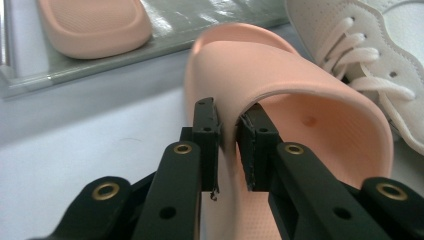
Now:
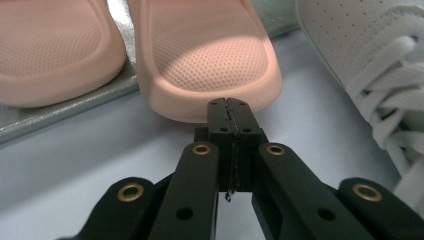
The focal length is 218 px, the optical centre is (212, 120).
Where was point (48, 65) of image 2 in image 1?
[101, 27]
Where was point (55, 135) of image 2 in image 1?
[99, 81]
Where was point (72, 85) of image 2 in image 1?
[116, 43]
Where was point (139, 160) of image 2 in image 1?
[162, 101]
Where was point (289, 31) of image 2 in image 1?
[281, 24]
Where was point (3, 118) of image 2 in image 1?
[61, 66]
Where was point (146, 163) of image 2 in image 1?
[167, 103]
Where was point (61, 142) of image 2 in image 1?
[104, 85]
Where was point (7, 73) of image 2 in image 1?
[73, 30]
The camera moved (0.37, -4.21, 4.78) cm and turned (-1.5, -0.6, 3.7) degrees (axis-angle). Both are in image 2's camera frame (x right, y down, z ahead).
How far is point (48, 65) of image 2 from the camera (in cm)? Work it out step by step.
Same point in image 1: (101, 27)
Lens distortion: small
With the camera's turn undone = (101, 27) rotated by (1.5, 0.6, -3.7) degrees = (97, 28)
Disparity in x = 97 − 48 = 49 px
Pixels from centre = 97 − 212 = -115 px
Depth = (focal length × move right − pixels from centre × move ahead) ÷ disparity = (218 × 0.37 − (-115) × 4.78) ÷ 49 = (80.66 − (-549.7)) ÷ 49 = 630.36 ÷ 49 = 12.9 cm
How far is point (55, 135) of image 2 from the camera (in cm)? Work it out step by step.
Same point in image 1: (99, 81)
Lens distortion: small
With the camera's turn undone = (99, 81) rotated by (1.5, 0.6, -3.7) degrees = (99, 83)
Disparity in y = 83 − 135 = -52 px
Pixels from centre = 83 − 120 = -37 px
Depth = (focal length × move down − pixels from centre × move ahead) ÷ disparity = (218 × (-4.21) − (-37) × 4.78) ÷ (-52) = (-917.78 − (-176.86)) ÷ (-52) = -740.92 ÷ (-52) = 14.2 cm
